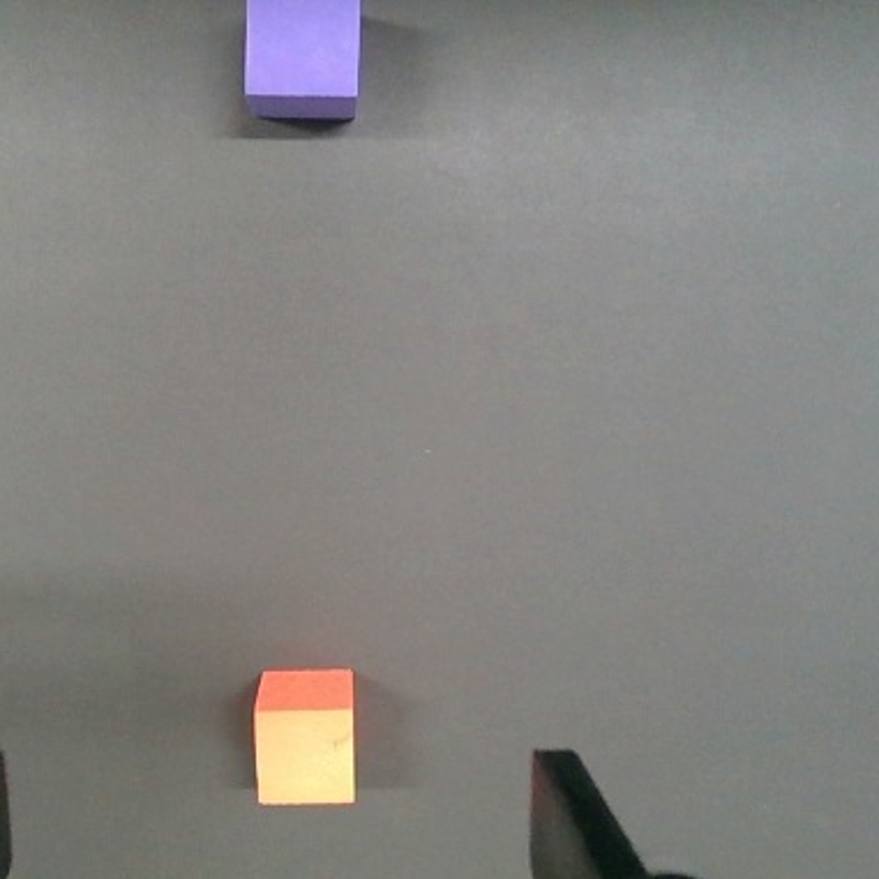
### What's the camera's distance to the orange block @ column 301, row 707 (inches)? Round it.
~22in

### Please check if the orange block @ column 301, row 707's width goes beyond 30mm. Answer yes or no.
Yes

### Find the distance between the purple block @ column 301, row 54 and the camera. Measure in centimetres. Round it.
~48cm

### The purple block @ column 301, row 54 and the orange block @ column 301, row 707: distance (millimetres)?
~381mm

